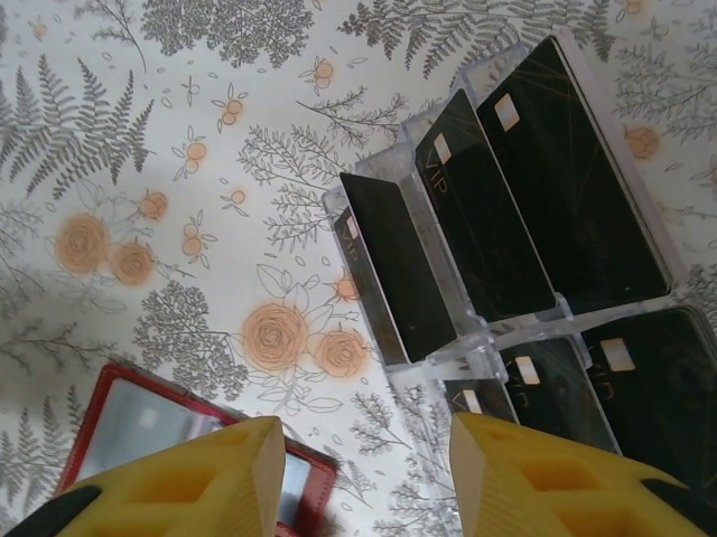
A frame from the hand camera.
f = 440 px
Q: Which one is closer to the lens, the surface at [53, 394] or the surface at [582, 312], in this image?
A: The surface at [582, 312].
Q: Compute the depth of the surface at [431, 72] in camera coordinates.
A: 257 millimetres.
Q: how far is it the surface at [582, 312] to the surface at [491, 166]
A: 59 millimetres.
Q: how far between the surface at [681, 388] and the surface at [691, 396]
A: 3 millimetres.
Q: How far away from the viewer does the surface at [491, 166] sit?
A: 155 millimetres.
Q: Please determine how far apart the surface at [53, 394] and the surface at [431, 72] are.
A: 313 millimetres.
